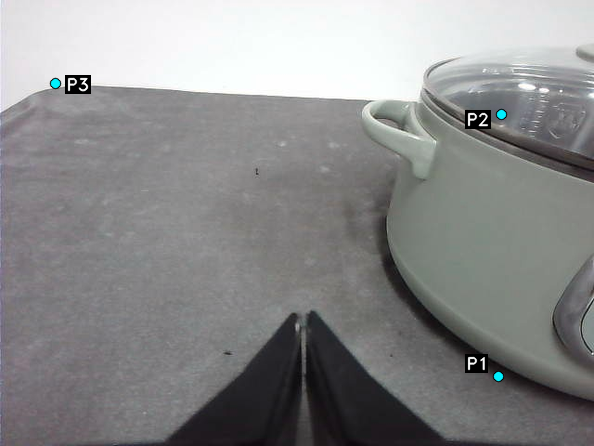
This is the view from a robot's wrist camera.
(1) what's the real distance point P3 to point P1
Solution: Approx. 74.8 centimeters.
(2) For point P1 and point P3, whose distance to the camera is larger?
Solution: Point P3.
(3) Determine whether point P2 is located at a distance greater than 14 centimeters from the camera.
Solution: Yes.
